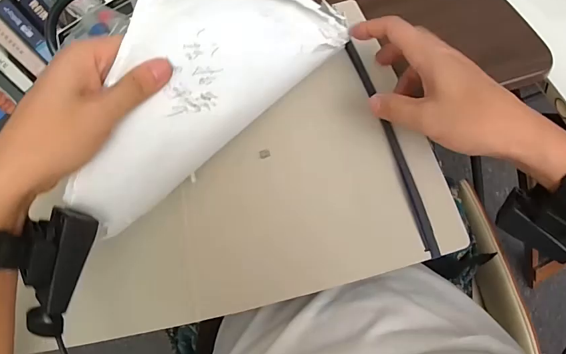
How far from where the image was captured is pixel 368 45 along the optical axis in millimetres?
419

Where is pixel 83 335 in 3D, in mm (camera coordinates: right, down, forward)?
(-198, 153, 351)

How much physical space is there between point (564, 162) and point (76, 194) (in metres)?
0.33

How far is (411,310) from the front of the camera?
0.30 m

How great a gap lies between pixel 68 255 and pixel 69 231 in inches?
0.66

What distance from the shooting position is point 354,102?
0.41 metres

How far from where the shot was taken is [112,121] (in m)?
0.23

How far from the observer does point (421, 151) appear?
352 mm

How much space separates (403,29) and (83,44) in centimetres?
23.5

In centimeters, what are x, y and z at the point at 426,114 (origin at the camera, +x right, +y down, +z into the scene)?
(10.3, -4.6, 28.0)

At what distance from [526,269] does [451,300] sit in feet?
2.47

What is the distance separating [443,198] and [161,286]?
0.860 ft

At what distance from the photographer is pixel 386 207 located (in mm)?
355

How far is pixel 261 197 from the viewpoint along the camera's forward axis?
1.233 ft

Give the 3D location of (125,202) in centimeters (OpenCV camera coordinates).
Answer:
(-11.6, 1.7, 28.8)

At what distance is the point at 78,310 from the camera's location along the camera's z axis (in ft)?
1.20

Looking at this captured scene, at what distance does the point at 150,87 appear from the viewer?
0.25 m

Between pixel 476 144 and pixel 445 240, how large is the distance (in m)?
0.09
